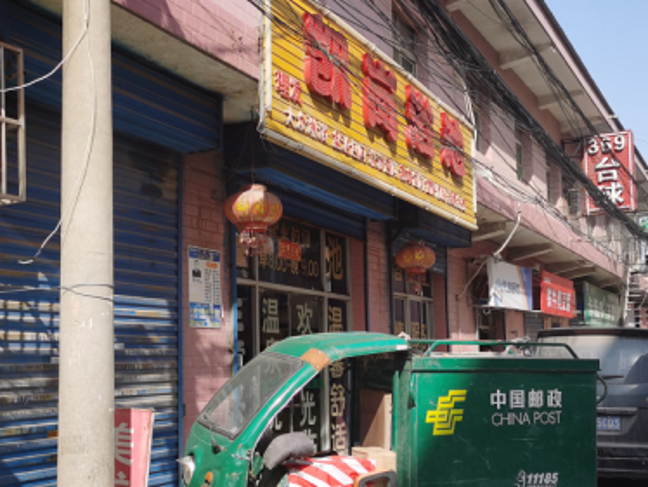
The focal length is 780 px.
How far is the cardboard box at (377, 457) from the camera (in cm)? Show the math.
Opposite edges: (351, 453), (396, 454)
Real size ≈ 32.6 cm
Apparent size = √((396 − 351)² + (454 − 453)²) = 45 px
Distance from the camera = focal length × real size ÷ apparent size = 780 × 32.6 ÷ 45 = 565.1 cm
